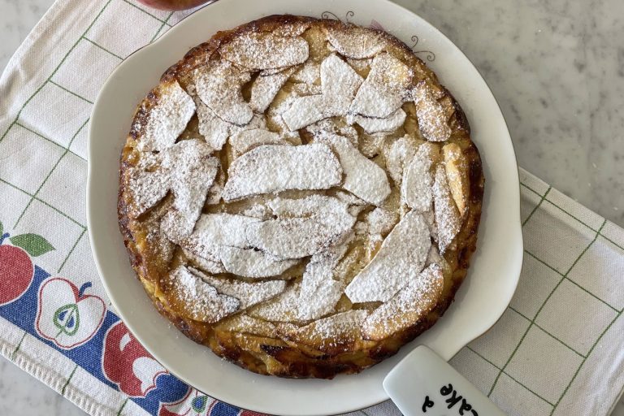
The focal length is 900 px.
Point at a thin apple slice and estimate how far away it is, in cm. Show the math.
Location: (282, 171)
Edges: (227, 179), (339, 162)
Apparent size = sqrt((339 - 227)^2 + (179 - 162)^2) = 113 px
Real size: about 7.3 cm
Depth = focal length * real size / apparent size = 900 * 7.3 / 113 = 58.1 cm
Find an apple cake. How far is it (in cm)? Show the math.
Location: (300, 197)
Edges: (137, 113), (462, 279)
Apparent size = sqrt((462 - 137)^2 + (279 - 113)^2) = 365 px
Real size: about 23.6 cm
Depth = focal length * real size / apparent size = 900 * 23.6 / 365 = 58.2 cm
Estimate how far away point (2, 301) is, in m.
0.64
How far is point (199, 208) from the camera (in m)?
0.58
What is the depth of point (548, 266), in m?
0.64
